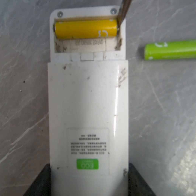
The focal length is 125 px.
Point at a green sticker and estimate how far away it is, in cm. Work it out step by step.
Position in the image: (87, 163)
Edge pixels: (76, 164), (98, 164)
Size in the image = 98 - 76 = 22 px
True size: about 1.5 cm
Distance from the camera = focal length * true size / size in the image = 125 * 1.5 / 22 = 8.5 cm
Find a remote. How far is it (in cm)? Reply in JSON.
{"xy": [88, 109], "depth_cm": 8.3}
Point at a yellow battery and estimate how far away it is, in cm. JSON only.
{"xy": [86, 29], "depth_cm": 8.4}
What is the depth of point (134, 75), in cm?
9.3
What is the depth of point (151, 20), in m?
0.089
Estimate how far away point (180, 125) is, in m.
0.084
